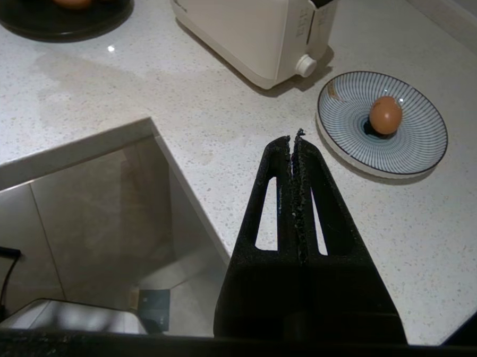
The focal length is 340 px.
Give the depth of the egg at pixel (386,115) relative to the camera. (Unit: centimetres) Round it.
45
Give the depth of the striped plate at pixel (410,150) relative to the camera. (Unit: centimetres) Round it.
46
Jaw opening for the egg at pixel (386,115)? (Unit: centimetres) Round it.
4
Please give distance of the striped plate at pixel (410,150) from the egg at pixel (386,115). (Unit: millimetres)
62
